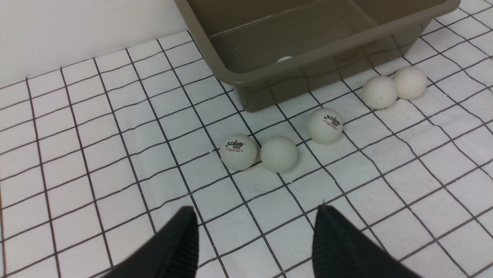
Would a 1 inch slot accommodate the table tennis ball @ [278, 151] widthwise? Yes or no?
no
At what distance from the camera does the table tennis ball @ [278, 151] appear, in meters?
0.357
